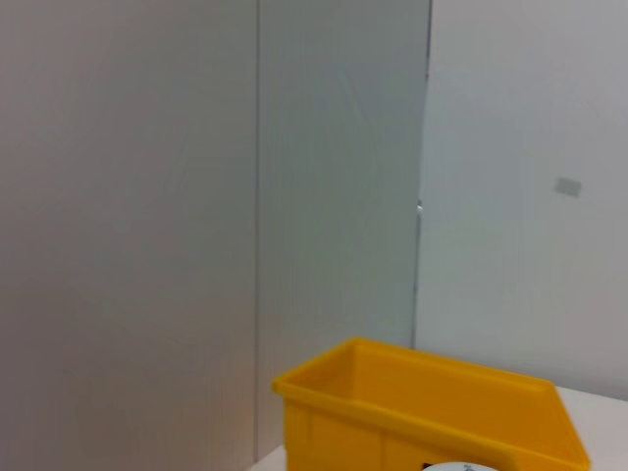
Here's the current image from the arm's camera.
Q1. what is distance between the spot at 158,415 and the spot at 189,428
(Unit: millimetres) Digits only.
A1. 42

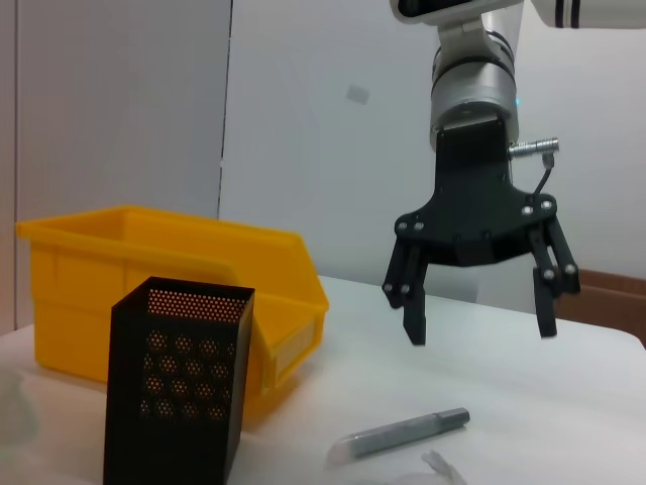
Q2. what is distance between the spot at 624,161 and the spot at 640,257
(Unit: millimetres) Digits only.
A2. 402

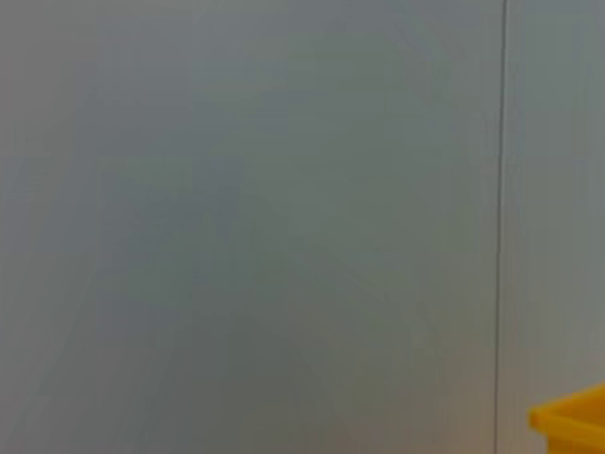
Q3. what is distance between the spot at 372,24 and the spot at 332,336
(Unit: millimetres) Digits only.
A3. 164

